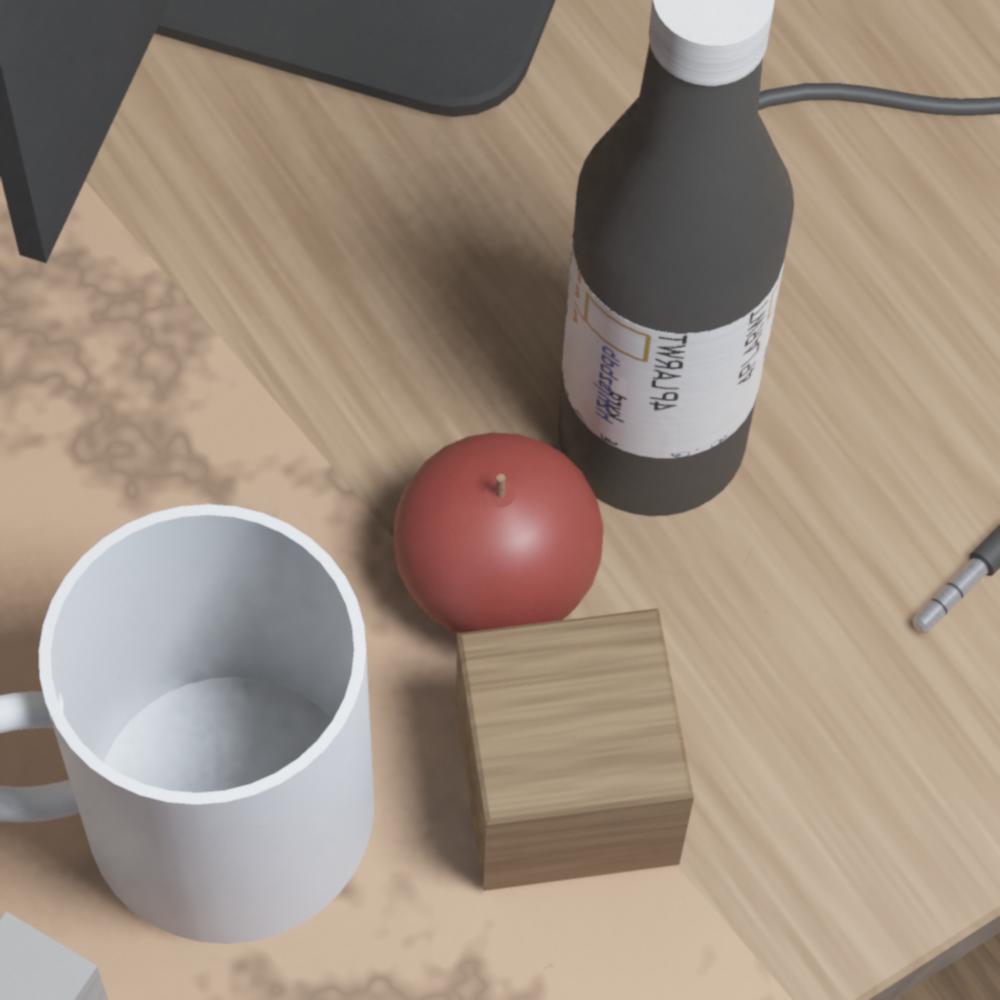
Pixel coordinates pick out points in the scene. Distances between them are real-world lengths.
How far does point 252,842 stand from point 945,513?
0.26 m

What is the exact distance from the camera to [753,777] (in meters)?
0.89

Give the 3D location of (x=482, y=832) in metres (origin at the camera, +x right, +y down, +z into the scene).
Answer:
(-0.005, 0.094, 0.836)

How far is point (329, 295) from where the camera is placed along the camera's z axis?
0.96 m

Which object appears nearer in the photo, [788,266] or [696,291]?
[696,291]

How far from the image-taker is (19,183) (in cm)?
77.8

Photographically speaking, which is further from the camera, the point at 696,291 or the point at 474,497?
the point at 474,497

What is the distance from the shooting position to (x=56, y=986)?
820 millimetres

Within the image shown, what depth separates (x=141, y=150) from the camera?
981mm

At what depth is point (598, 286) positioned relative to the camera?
2.691 ft

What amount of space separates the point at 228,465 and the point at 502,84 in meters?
0.16

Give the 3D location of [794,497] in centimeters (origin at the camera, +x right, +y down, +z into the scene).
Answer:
(9.2, -0.1, 92.8)

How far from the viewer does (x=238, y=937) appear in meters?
0.85

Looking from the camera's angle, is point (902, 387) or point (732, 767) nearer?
point (732, 767)

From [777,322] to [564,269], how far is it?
7.1 centimetres

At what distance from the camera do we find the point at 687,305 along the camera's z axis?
0.81 meters

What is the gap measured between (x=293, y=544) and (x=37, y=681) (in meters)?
0.14

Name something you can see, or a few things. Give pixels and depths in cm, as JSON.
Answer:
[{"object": "plug", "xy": [962, 582], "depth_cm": 90.7}]
